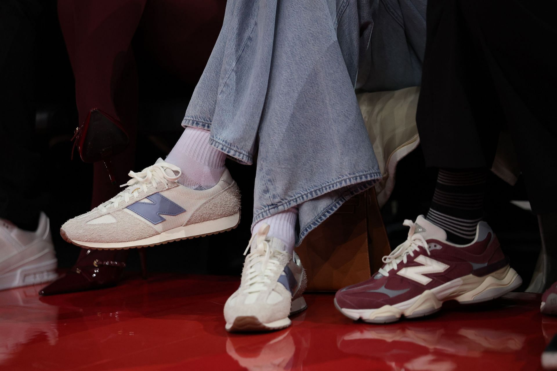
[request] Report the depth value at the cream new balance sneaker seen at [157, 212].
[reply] It's 1053 mm away.
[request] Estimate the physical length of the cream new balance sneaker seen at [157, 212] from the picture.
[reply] 297 mm, roughly.
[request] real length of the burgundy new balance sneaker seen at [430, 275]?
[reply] I'd put the burgundy new balance sneaker seen at [430, 275] at 258 mm.
